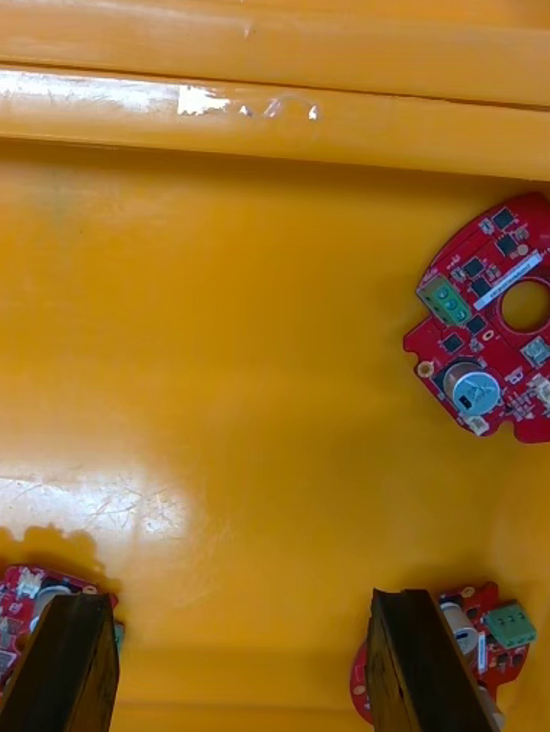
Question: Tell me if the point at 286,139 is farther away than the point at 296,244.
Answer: No.

